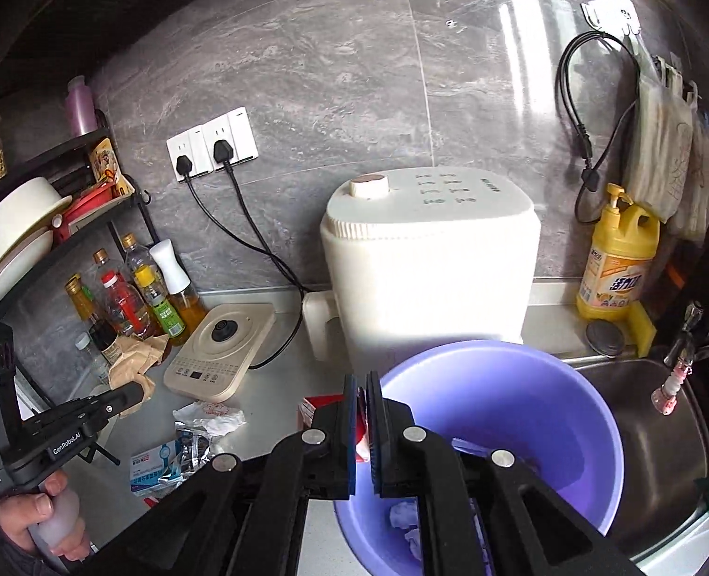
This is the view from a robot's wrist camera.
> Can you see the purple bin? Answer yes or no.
yes
